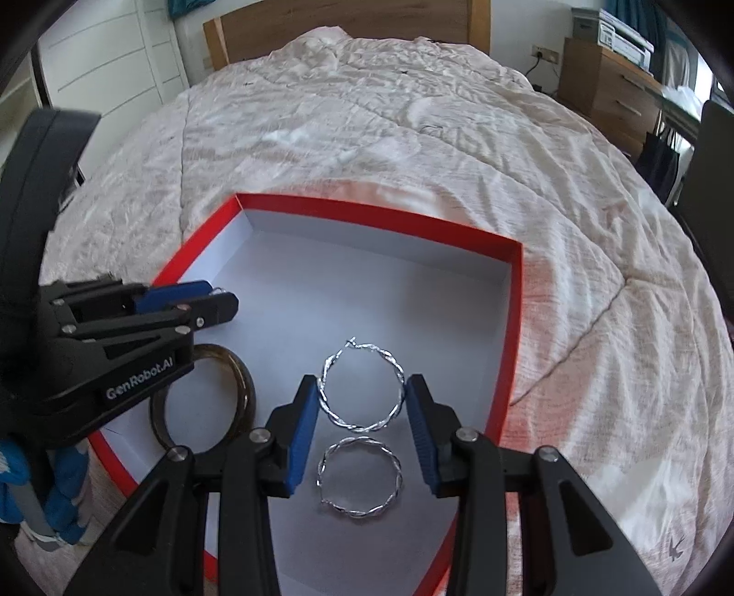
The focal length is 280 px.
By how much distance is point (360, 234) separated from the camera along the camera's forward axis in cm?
17.6

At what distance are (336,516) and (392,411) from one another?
58 mm

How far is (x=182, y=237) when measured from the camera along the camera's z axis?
0.677 ft

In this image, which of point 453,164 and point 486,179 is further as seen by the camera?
point 453,164

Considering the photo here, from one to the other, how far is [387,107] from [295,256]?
13.67 inches

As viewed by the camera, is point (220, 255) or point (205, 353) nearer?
point (205, 353)

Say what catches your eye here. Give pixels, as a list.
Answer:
- wooden headboard [344, 23]
- dark brown bangle [242, 380]
- twisted silver hoop earring [362, 388]
- dresser [610, 87]

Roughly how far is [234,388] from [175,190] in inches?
11.04

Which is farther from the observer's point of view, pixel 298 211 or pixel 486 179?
pixel 486 179

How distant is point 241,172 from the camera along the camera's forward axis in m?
0.257

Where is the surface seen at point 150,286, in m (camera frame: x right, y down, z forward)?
(-0.127, -0.013, 0.133)

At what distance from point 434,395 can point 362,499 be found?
0.201 feet

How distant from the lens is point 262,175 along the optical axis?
25.0cm

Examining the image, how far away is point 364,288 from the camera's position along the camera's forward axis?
0.170 m

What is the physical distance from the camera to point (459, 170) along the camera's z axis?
232 mm

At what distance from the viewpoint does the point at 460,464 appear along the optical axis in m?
0.066

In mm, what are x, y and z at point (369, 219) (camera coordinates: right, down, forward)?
(4, -54, 166)

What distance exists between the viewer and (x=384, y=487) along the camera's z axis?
0.109 metres
